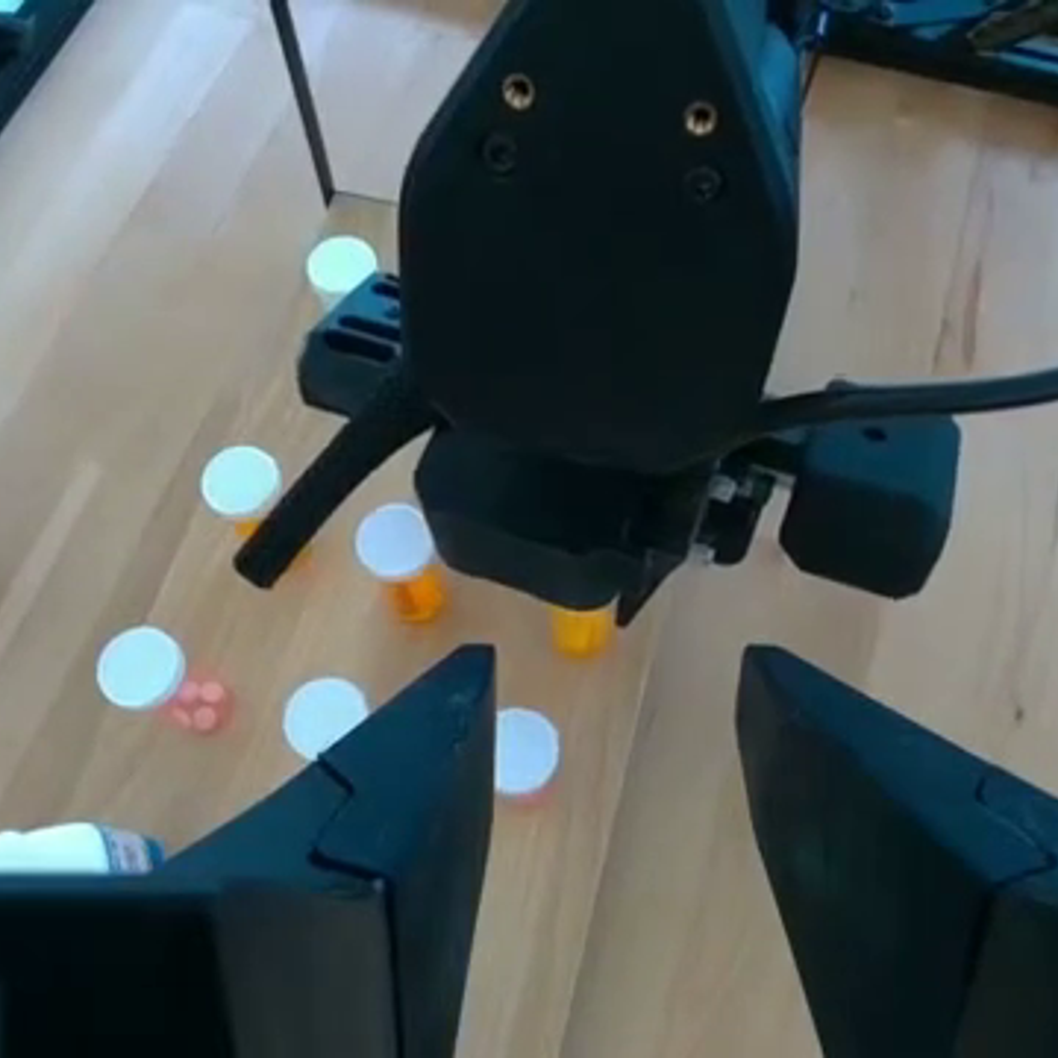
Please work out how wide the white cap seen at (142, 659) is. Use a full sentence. In reality, the white cap seen at (142, 659) is 28 millimeters wide.
